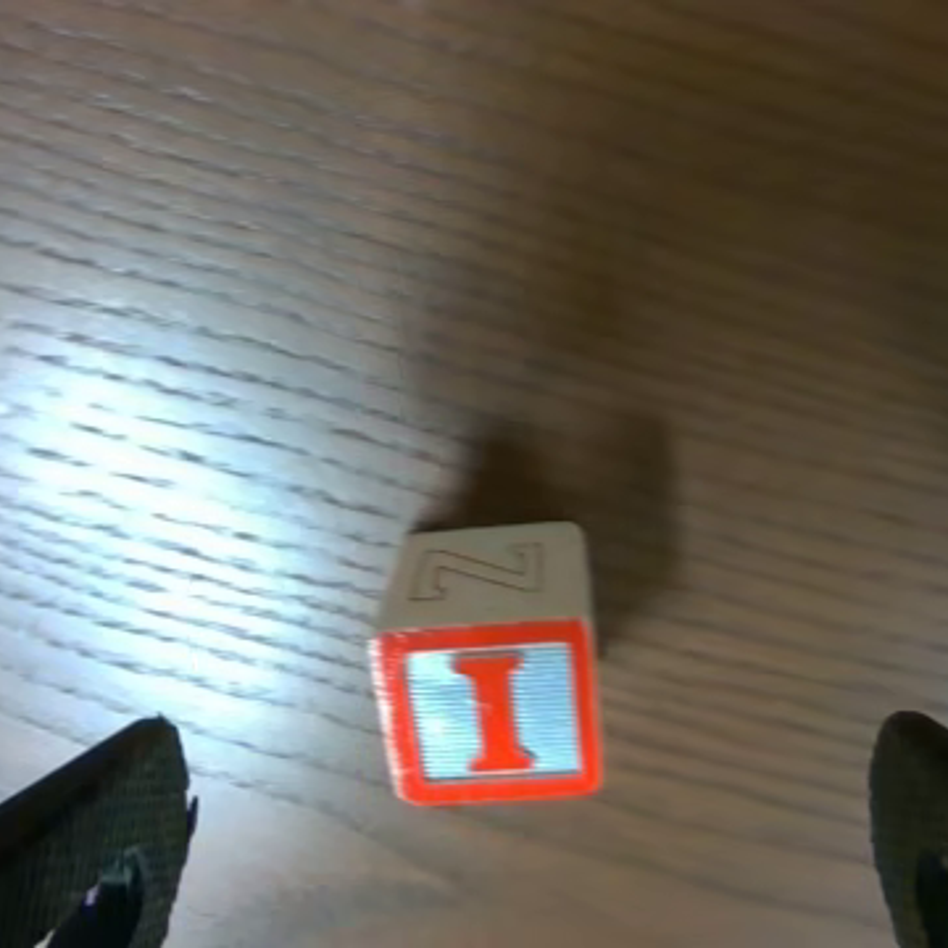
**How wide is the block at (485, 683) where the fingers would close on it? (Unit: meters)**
0.030

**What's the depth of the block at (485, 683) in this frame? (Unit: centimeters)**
11.7

